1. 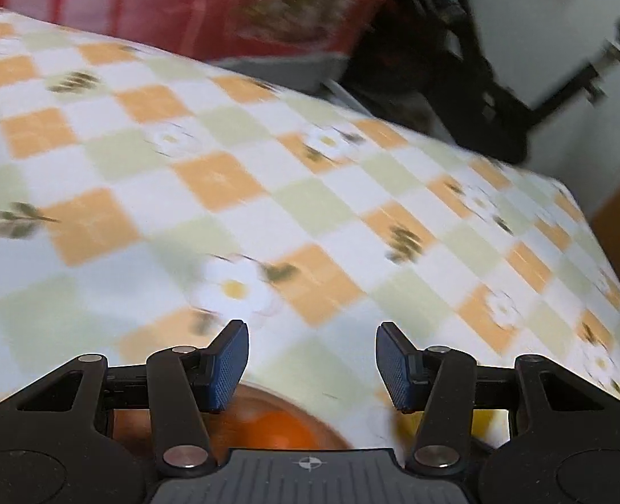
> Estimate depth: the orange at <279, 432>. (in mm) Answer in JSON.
{"result_mm": 180}
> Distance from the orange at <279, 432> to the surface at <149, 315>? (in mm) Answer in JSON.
{"result_mm": 101}
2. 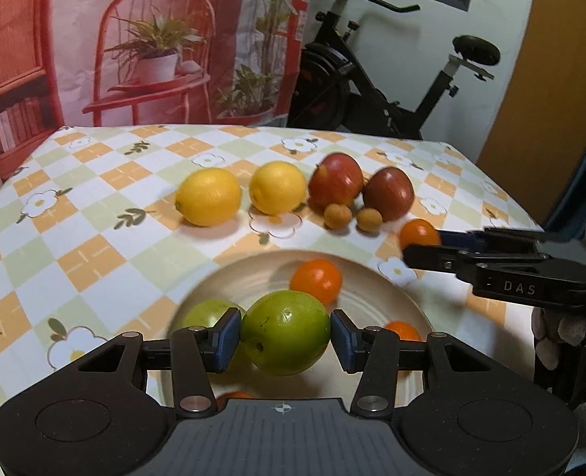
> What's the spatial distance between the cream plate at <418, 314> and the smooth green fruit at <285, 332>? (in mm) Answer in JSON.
{"result_mm": 136}
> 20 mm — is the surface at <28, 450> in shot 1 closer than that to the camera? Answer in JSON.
{"result": false}
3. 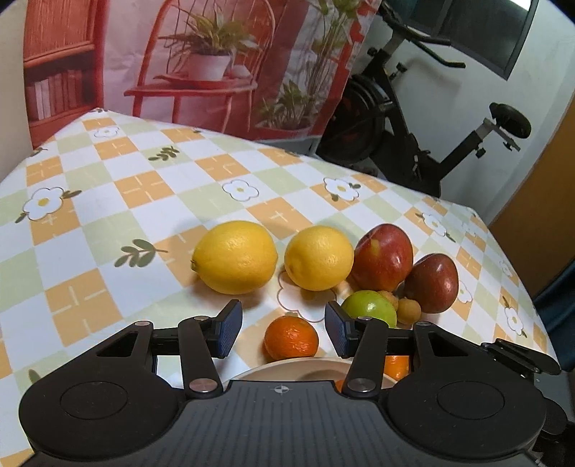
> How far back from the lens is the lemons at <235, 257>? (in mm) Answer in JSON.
{"result_mm": 183}
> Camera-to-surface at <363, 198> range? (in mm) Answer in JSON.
{"result_mm": 385}
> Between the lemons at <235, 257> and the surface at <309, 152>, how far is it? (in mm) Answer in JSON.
{"result_mm": 1246}
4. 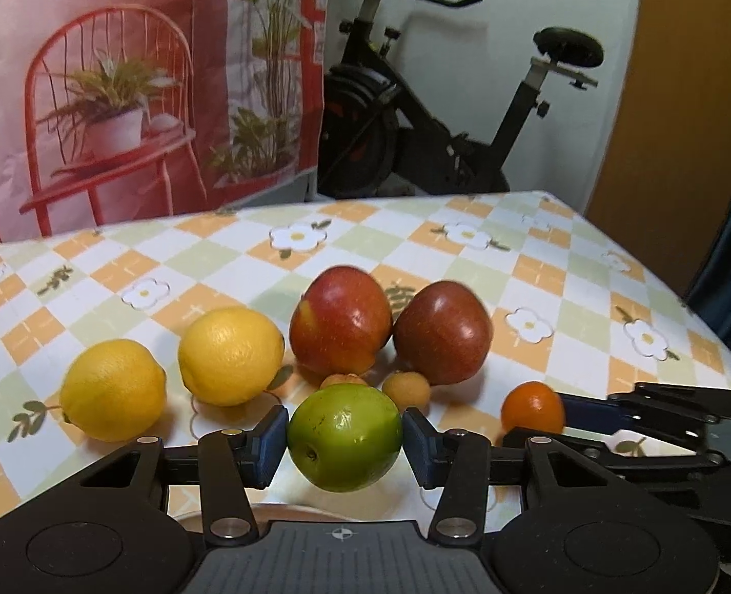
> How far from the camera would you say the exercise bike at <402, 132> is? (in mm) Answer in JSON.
{"result_mm": 1204}
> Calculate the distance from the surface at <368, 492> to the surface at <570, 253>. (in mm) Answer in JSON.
{"result_mm": 360}
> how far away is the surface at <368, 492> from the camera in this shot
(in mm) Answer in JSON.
{"result_mm": 181}
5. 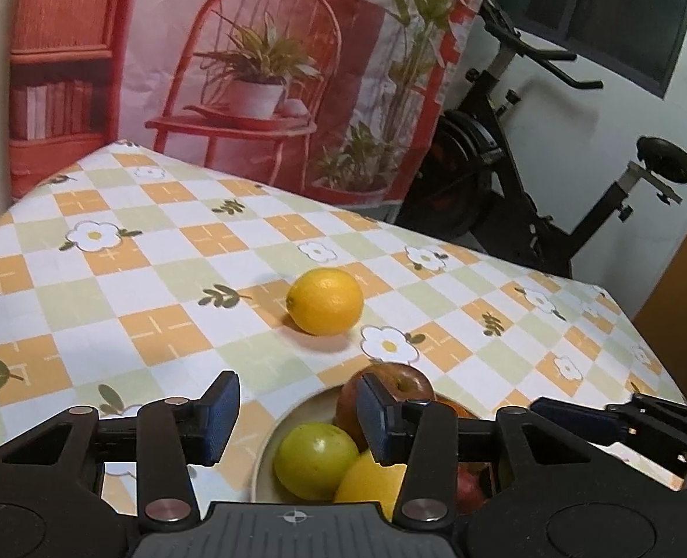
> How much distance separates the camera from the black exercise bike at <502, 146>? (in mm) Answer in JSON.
{"result_mm": 1350}
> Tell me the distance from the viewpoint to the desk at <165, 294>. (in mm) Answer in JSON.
{"result_mm": 342}
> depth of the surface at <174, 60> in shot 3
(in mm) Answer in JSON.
{"result_mm": 559}
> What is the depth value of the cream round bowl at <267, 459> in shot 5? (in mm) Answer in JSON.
{"result_mm": 227}
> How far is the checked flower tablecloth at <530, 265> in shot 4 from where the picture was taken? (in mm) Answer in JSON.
{"result_mm": 368}
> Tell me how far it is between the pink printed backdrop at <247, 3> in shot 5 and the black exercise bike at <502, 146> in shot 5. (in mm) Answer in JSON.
{"result_mm": 954}
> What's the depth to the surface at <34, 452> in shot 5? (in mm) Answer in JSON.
{"result_mm": 68}
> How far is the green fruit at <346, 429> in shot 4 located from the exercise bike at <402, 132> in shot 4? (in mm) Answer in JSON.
{"result_mm": 1238}
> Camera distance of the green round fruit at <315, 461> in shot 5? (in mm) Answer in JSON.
{"result_mm": 217}
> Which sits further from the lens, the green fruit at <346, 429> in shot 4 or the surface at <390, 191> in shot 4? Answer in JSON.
{"result": "surface at <390, 191> in shot 4"}
